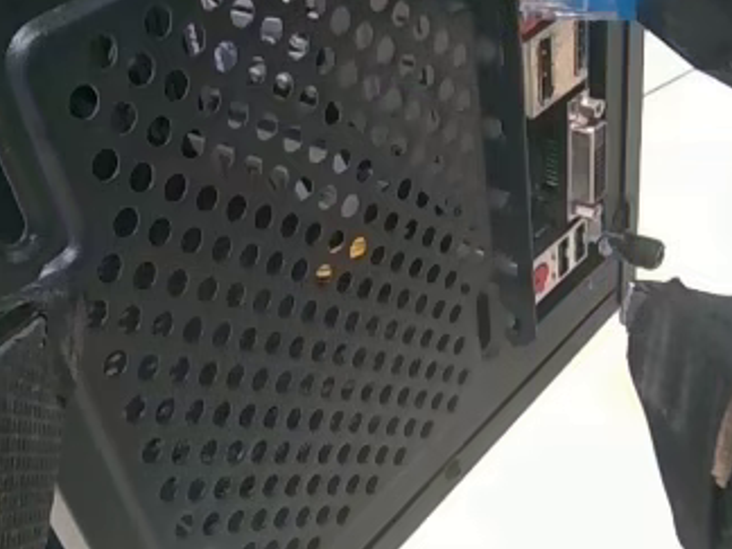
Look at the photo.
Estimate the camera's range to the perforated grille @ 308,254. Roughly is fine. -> Roughly 16 centimetres from the viewpoint.
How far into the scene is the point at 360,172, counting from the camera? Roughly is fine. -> 17 centimetres, roughly.
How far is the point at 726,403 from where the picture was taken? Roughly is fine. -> It's about 8 centimetres away.
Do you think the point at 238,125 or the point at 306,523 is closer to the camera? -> Should be the point at 238,125.
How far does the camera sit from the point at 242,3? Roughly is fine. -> The camera is 13 centimetres from the point at 242,3.
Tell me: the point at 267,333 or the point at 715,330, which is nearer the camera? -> The point at 715,330 is nearer.
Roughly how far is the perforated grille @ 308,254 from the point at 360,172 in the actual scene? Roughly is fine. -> approx 2 centimetres
